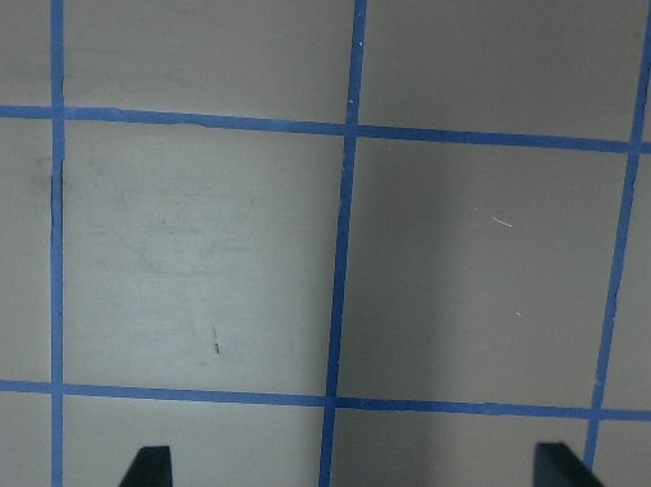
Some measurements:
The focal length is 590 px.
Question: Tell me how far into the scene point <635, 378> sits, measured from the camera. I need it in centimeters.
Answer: 54.1 cm

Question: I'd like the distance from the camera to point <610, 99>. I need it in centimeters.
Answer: 50.2 cm

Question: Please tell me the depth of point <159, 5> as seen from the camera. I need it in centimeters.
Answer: 46.9 cm

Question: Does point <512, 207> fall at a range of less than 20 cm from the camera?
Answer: no

